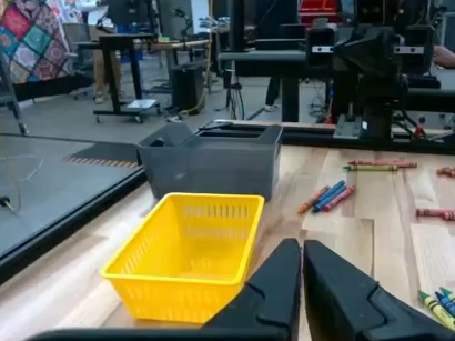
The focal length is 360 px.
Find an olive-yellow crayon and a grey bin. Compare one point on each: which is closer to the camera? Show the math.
Olive-yellow crayon: pixel (430, 304), depth ≈ 31.4 cm
Grey bin: pixel (208, 161), depth ≈ 48.3 cm
Comparison: 31.4 < 48.3
Closer: olive-yellow crayon
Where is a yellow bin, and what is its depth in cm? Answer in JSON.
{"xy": [189, 282], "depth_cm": 26.8}
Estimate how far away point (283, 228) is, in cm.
44.9
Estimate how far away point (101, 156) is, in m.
3.239
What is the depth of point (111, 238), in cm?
43.4
